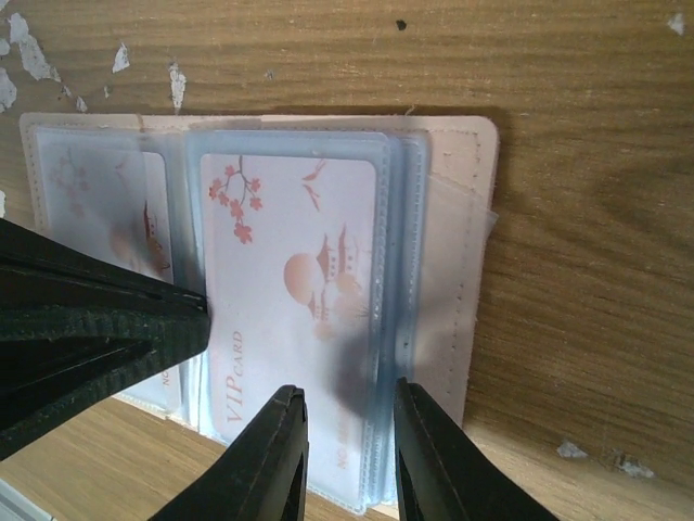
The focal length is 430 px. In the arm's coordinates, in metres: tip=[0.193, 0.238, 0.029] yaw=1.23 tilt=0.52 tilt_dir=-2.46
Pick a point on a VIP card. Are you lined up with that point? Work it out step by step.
VIP card: pixel (287, 282)
Where the gripper would land: (365, 392)
Offset right in the picture ≈ -0.021 m
Offset up in the picture ≈ 0.026 m
Picture right, in the arm's axes = (cos(yaw), sin(yaw)) = (cos(1.23), sin(1.23)) = (0.334, 0.942)
Picture up, in the arm's axes = (-sin(yaw), cos(yaw)) = (-0.942, 0.334)
Move = offset right * picture right + offset up * picture up = -0.021 * (0.334, 0.942) + 0.026 * (-0.942, 0.334) = (-0.032, -0.011) m
Target = tip + move = (0.193, 0.238) + (-0.032, -0.011) = (0.161, 0.227) m
Distance to move = sqrt((-0.032)^2 + (-0.011)^2) = 0.034 m
Lined up (within 0.02 m)? 0.034 >= 0.02, so no
